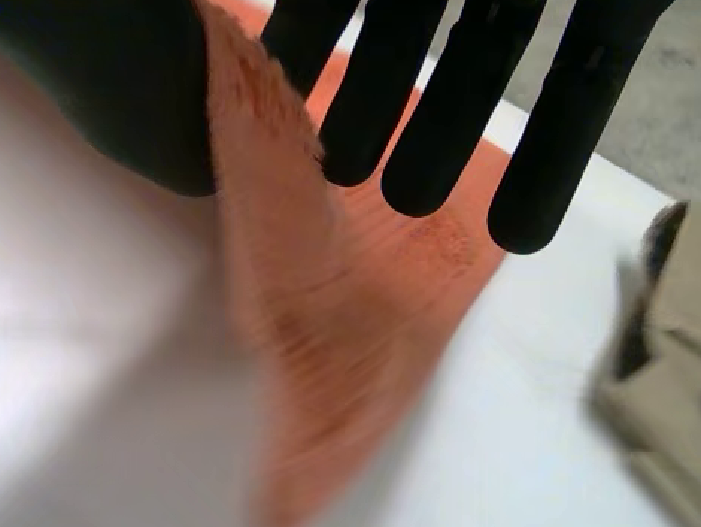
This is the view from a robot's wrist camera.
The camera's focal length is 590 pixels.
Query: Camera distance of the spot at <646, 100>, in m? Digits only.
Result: 0.542
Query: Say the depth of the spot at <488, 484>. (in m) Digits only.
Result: 0.260
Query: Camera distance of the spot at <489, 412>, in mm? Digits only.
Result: 285
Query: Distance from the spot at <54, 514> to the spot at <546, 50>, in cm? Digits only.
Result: 53.7
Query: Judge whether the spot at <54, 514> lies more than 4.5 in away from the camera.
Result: yep
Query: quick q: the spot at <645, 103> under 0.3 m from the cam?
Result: nope
